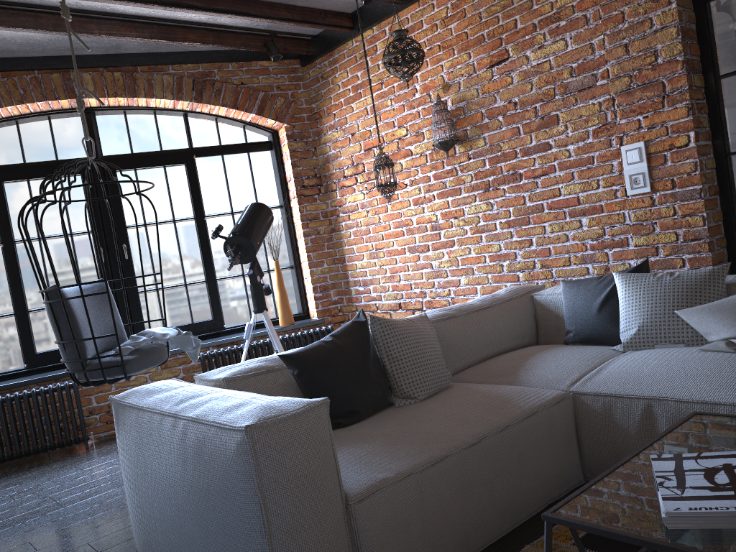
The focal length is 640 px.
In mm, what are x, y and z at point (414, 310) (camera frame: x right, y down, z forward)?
(341, 226, 4689)

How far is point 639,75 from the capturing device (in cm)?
318

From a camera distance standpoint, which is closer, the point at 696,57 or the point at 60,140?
the point at 696,57

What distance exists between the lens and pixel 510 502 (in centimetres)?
213

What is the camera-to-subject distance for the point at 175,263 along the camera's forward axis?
41.1 meters

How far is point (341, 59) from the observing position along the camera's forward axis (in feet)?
15.9

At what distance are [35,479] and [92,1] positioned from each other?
2.76 m

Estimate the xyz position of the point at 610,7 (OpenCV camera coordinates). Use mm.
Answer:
(1232, -1384, 3237)

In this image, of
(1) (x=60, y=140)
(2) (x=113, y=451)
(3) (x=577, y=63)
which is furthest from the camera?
(1) (x=60, y=140)

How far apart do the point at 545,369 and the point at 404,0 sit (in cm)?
274

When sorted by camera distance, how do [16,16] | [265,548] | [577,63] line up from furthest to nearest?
[16,16], [577,63], [265,548]

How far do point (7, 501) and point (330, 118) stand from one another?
339 centimetres

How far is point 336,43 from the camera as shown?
4799 mm

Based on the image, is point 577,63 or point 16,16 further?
point 16,16

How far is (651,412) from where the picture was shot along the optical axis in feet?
7.23

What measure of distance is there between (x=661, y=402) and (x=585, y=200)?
160cm

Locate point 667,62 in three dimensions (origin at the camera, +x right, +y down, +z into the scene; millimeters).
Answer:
(1443, -1051, 3072)

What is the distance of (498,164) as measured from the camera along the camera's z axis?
12.9 feet

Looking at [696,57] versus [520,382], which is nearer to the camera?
[520,382]

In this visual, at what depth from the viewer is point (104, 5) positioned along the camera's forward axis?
151 inches

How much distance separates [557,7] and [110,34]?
271 centimetres

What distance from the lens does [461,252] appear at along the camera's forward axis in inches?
167

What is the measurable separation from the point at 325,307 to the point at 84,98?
254cm
